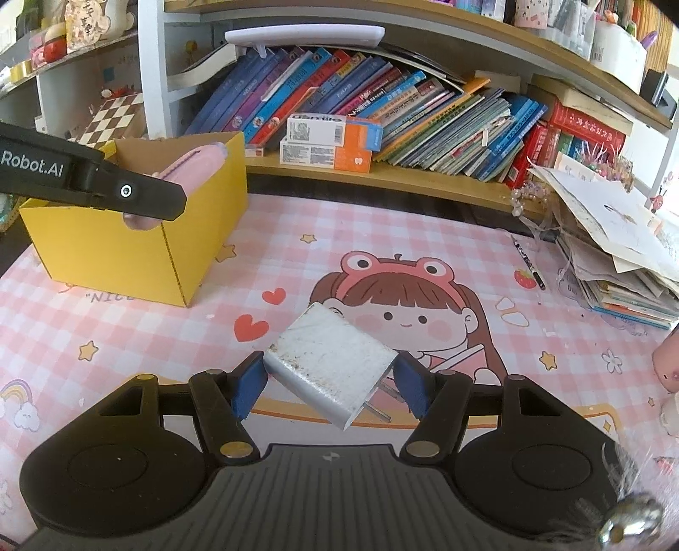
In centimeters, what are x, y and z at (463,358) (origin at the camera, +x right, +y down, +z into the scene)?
(13.1, 7.4, 28.4)

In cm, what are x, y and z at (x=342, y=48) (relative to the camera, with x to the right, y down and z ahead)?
(2.1, -36.8, 39.6)

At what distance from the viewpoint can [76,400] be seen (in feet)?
0.681

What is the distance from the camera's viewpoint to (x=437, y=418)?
68 mm

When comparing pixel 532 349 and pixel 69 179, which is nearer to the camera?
pixel 69 179

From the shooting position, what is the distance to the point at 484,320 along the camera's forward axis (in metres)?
0.323

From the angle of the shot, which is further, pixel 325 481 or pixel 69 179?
pixel 69 179

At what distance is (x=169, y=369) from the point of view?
25.0 cm

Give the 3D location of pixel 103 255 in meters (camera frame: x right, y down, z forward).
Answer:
(-0.233, -0.028, 0.265)

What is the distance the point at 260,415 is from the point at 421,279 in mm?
238

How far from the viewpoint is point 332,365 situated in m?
0.129

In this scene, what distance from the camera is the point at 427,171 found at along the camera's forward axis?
0.517 m

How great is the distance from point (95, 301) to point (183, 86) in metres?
0.366

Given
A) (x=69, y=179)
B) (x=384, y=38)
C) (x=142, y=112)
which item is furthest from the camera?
(x=384, y=38)

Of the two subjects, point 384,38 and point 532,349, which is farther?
point 384,38

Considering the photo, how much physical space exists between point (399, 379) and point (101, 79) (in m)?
1.028

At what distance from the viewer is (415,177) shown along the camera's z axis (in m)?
0.492

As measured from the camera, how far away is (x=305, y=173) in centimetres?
48.2

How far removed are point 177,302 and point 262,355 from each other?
0.211 metres

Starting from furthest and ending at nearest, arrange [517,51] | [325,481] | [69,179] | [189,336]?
[517,51]
[189,336]
[69,179]
[325,481]

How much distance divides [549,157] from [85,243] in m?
0.743

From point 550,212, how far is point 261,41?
21.33 inches

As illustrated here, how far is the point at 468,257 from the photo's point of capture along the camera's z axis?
405 millimetres
